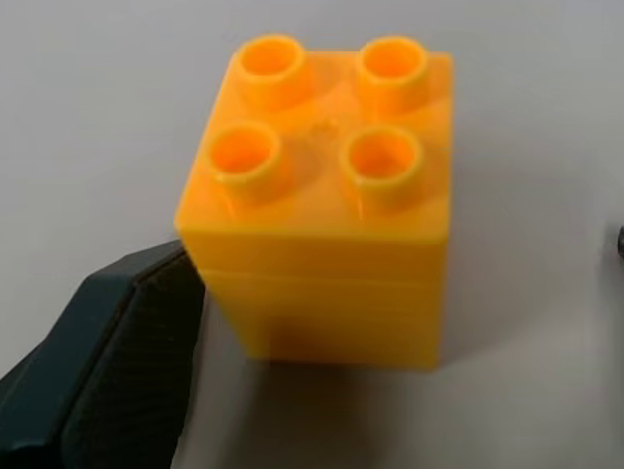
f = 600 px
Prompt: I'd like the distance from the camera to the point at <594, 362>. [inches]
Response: 3.6 in

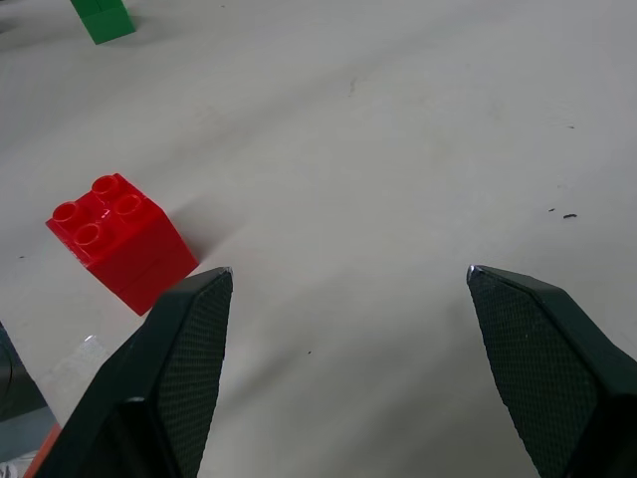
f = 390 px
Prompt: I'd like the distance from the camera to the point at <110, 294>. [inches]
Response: 6.1 in

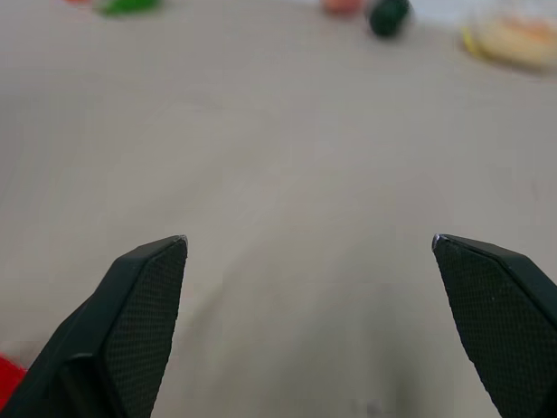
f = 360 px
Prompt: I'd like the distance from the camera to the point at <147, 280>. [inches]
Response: 2.9 in

